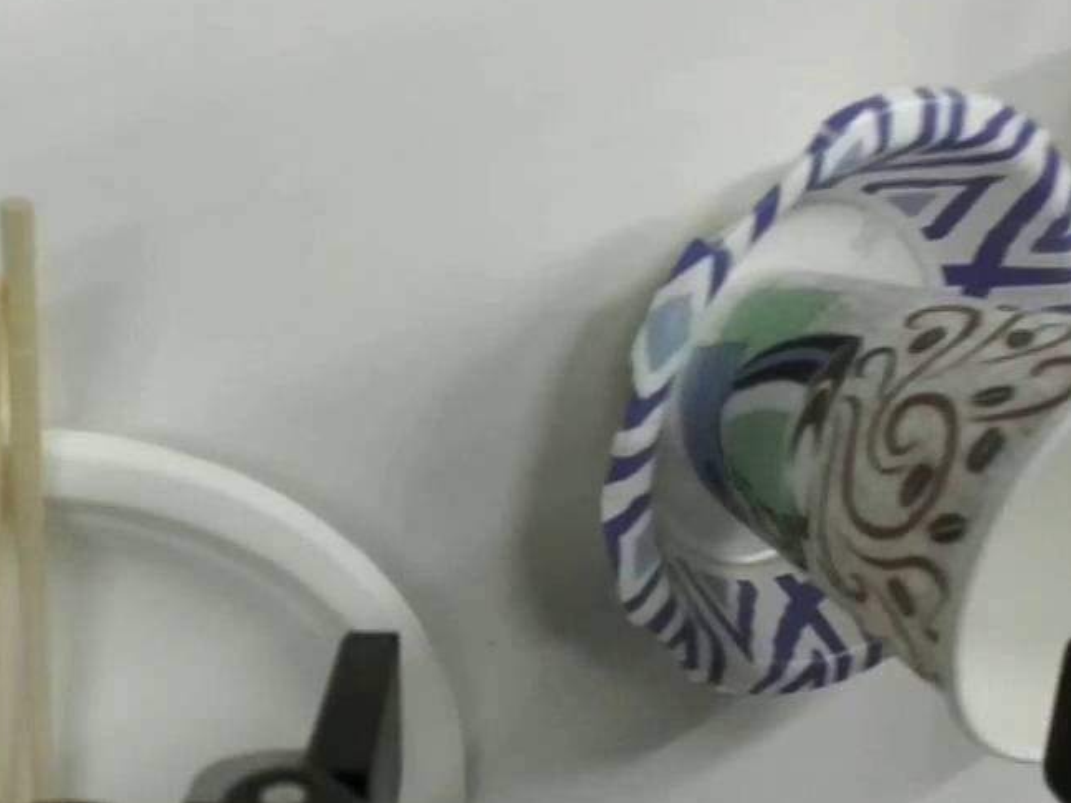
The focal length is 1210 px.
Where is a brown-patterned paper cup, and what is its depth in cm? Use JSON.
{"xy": [1018, 469], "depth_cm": 20.0}
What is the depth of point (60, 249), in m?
0.220
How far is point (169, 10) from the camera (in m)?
0.212
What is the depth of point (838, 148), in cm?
24.8
